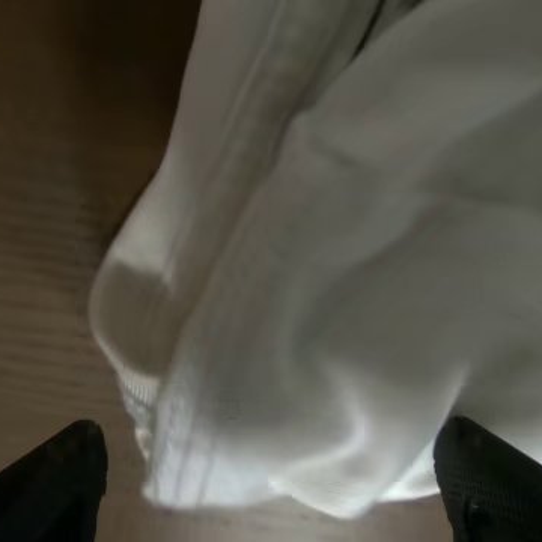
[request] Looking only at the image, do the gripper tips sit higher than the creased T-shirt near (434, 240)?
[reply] no
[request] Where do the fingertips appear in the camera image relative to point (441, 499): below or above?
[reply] above
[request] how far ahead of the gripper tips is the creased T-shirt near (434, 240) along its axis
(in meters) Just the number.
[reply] 0.012
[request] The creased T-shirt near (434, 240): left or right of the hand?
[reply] right
